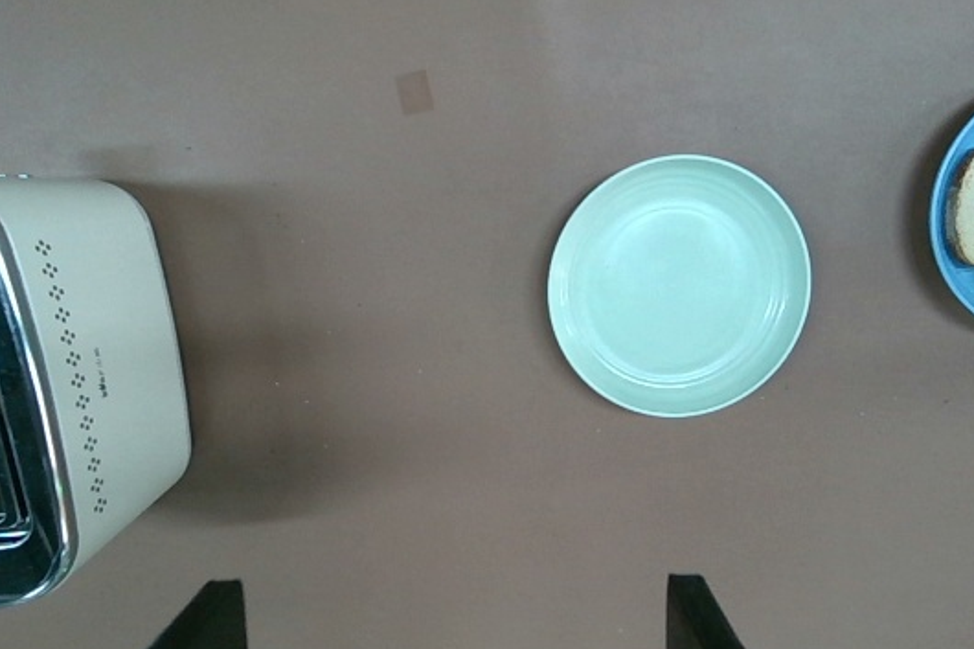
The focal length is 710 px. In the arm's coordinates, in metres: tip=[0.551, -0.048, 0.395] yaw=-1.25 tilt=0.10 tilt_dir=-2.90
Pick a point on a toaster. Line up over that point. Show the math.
Toaster: at (48, 388)
Going straight down, the gripper lands at: (496, 305)
Offset right in the picture ≈ -0.247 m
Offset up in the picture ≈ -0.012 m
Picture right, in the arm's axes = (cos(yaw), sin(yaw)) = (cos(-1.25), sin(-1.25)) = (0.315, -0.949)
Picture up, in the arm's axes = (-sin(yaw), cos(yaw)) = (0.949, 0.315)
Move = offset right × picture right + offset up × picture up = -0.247 × (0.315, -0.949) + (-0.012) × (0.949, 0.315) = (-0.089, 0.231) m
New position = tip + move = (0.551, -0.048) + (-0.089, 0.231) = (0.462, 0.183) m
Length of the move = √((-0.089)² + 0.231²) = 0.248 m
Already lined up (within 0.02 m)? 0.248 ≥ 0.02, so no
